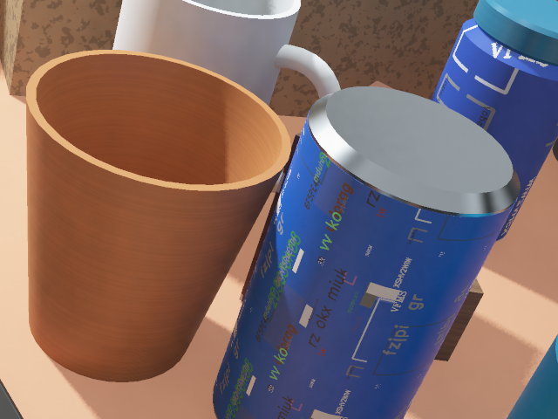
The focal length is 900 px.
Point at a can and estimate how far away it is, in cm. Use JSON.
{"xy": [364, 258], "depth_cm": 24.9}
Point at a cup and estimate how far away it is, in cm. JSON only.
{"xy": [128, 230], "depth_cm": 26.8}
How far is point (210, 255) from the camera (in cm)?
28.5
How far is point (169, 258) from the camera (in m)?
0.277
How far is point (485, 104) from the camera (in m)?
0.418
